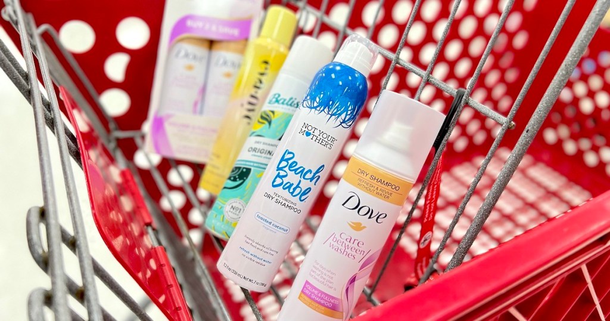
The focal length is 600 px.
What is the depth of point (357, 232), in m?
0.485
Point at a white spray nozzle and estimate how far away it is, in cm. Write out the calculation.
Pixel: (358, 53)
Opposite edges: (341, 45), (374, 62)
Size in pixels = sqrt((374 - 341)**2 + (62 - 45)**2) = 37 px
True size ~ 3.1 cm
Distance = focal length * true size / size in pixels = 600 * 3.1 / 37 = 50.3 cm
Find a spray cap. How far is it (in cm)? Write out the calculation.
Pixel: (400, 133)
Opposite edges: (382, 166), (418, 101)
Size in pixels = sqrt((418 - 382)**2 + (166 - 101)**2) = 74 px
True size ~ 5.9 cm
Distance = focal length * true size / size in pixels = 600 * 5.9 / 74 = 47.8 cm
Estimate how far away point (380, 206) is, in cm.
47.9
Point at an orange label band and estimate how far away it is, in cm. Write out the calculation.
Pixel: (377, 181)
Opposite edges: (346, 168), (406, 195)
Size in pixels = sqrt((406 - 346)**2 + (195 - 168)**2) = 66 px
True size ~ 5.2 cm
Distance = focal length * true size / size in pixels = 600 * 5.2 / 66 = 47.3 cm
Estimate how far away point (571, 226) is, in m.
0.436
